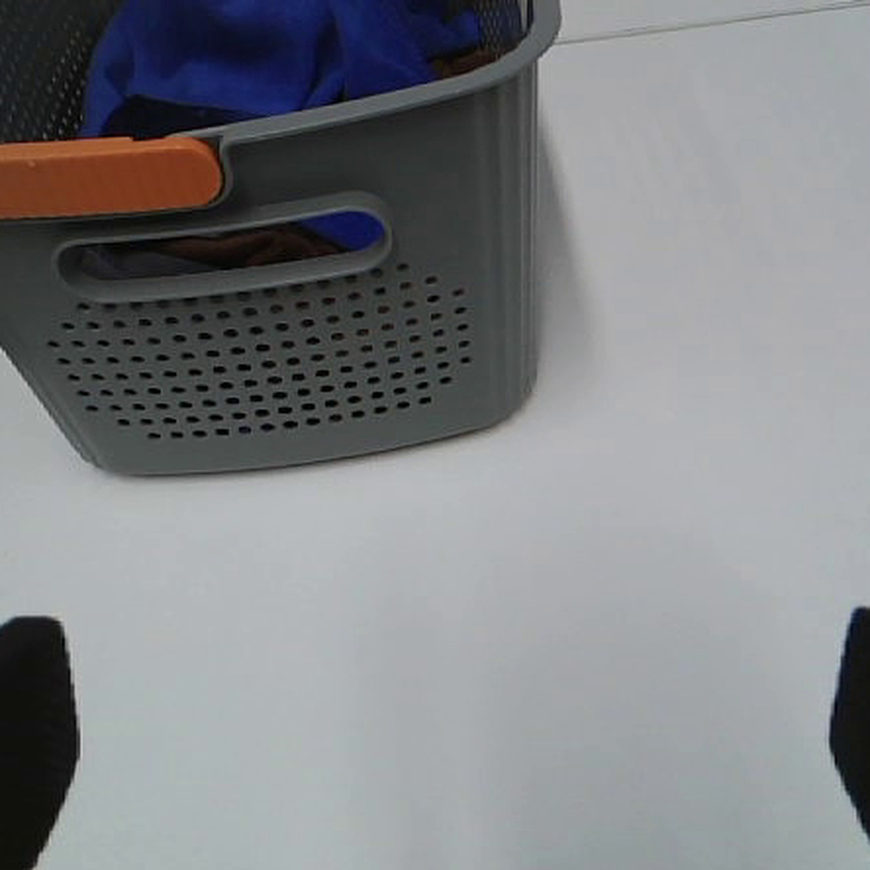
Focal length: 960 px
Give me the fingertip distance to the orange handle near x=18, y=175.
263 mm.
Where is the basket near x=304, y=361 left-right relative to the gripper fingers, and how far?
Left 59 mm.
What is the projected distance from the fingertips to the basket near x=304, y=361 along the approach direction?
288 mm.
